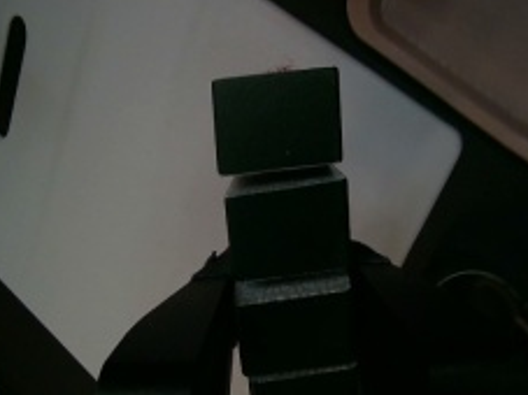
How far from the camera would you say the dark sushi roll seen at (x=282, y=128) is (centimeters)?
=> 10.1 centimeters.
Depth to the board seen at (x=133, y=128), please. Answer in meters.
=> 0.281 meters.
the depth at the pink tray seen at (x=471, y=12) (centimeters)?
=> 19.4 centimeters.
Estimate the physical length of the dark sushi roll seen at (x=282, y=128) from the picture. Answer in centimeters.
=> 3.5 centimeters.
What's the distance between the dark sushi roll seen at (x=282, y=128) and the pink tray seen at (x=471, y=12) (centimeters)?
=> 15.4 centimeters.
